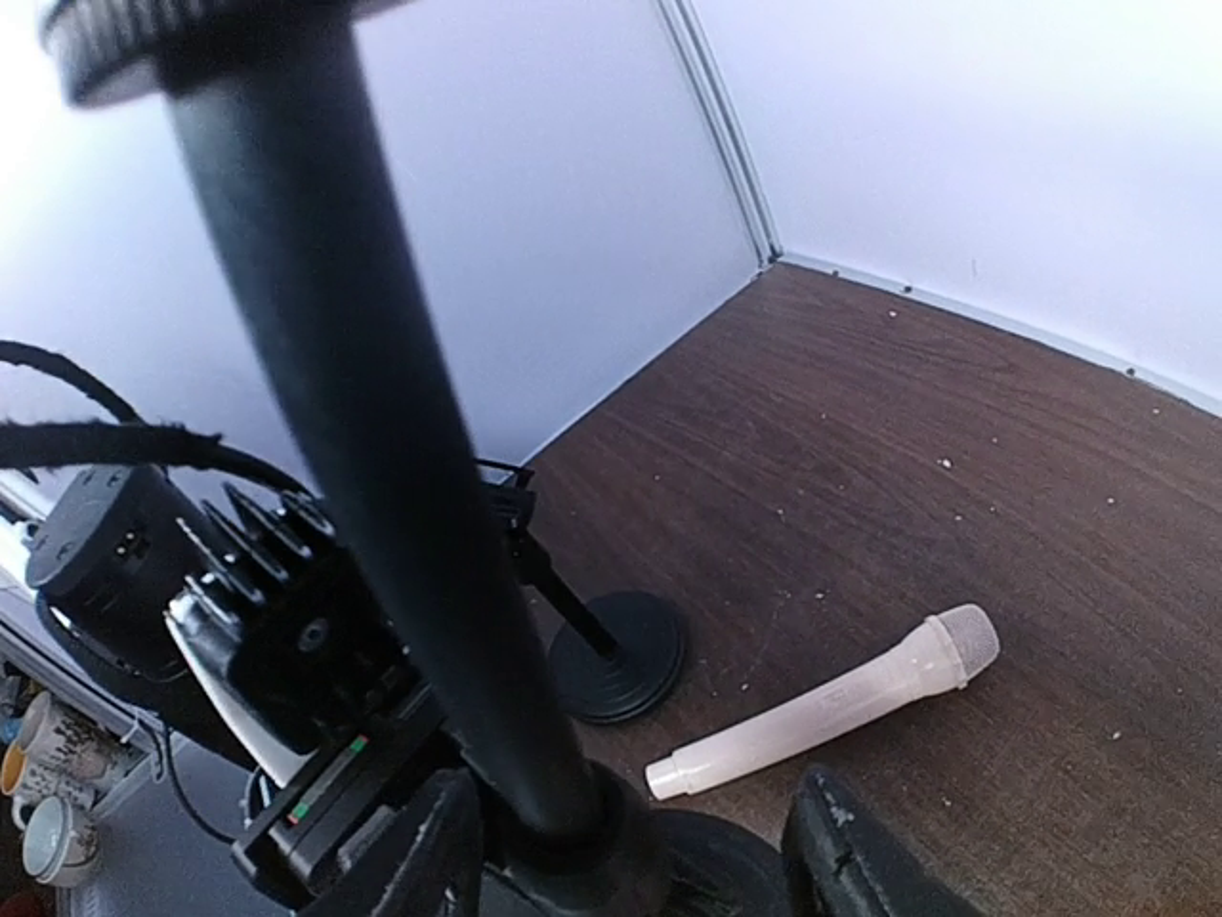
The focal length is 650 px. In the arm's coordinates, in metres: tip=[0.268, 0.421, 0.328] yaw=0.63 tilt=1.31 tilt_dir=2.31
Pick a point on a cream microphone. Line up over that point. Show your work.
Cream microphone: at (951, 648)
Spot straight below the gripper: (630, 801)
Gap right in the picture ≈ 0.097 m
Gap up in the picture ≈ 0.145 m
Picture right, in the arm's axes = (cos(yaw), sin(yaw)) = (cos(0.63), sin(0.63)) = (0.808, 0.589)
Picture up, in the arm's axes = (-sin(yaw), cos(yaw)) = (-0.589, 0.808)
Move = gap right * picture right + gap up * picture up = 0.097 * (0.808, 0.589) + 0.145 * (-0.589, 0.808) = (-0.007, 0.174) m
Target = tip + move = (0.268, 0.421) + (-0.007, 0.174) = (0.261, 0.595) m
Distance to move = sqrt((-0.007)^2 + 0.174^2) = 0.174 m
Lined up before moving (within 0.02 m)? 0.174 >= 0.02, so no
